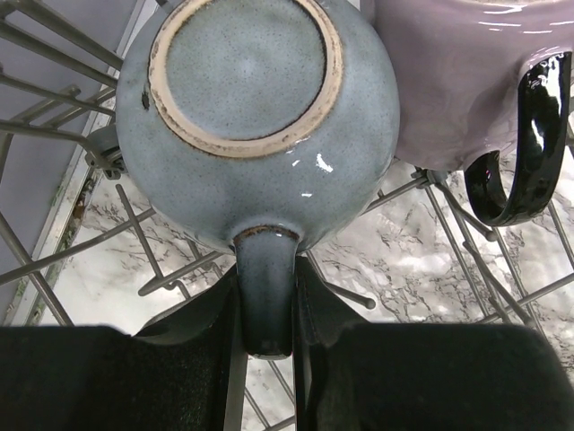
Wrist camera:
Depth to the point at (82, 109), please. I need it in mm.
approximately 169 mm
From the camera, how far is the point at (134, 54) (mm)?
approximately 105 mm
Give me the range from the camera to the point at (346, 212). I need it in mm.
approximately 116 mm
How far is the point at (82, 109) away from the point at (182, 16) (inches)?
approximately 3.8 in
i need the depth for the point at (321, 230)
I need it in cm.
approximately 11.6 cm
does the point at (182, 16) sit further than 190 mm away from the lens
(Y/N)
N
